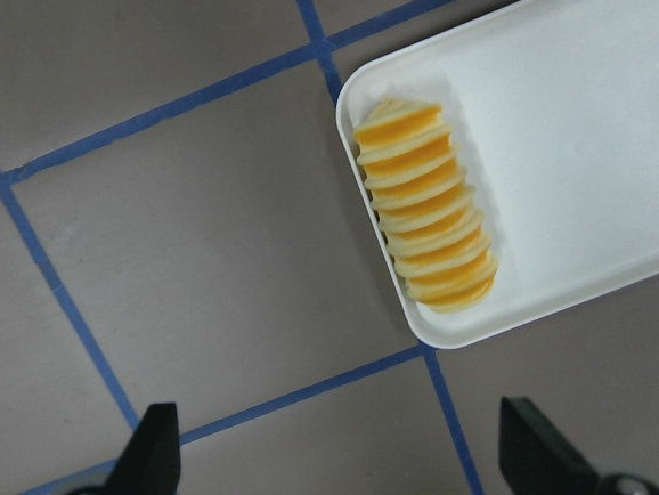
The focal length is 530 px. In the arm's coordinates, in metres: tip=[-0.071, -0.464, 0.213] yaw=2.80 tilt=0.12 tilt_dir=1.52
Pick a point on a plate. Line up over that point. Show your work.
Plate: at (543, 83)
Spot straight below the gripper: (302, 232)
Offset right in the image ≈ 0.165 m
Offset up in the image ≈ 0.099 m
Image right, in the arm's axes = (cos(yaw), sin(yaw)) = (cos(2.80), sin(2.80)) = (-0.942, 0.335)
Image up, in the arm's axes = (-sin(yaw), cos(yaw)) = (-0.335, -0.942)
Move = offset right · image right + offset up · image up = 0.165 · (-0.942, 0.335) + 0.099 · (-0.335, -0.942) = (-0.189, -0.038) m
Target = tip + move = (-0.071, -0.464) + (-0.189, -0.038) = (-0.260, -0.502) m
Distance to move = √((-0.189)² + (-0.038)²) = 0.193 m
Lined up before moving (within 0.02 m)? 0.193 ≥ 0.02, so no
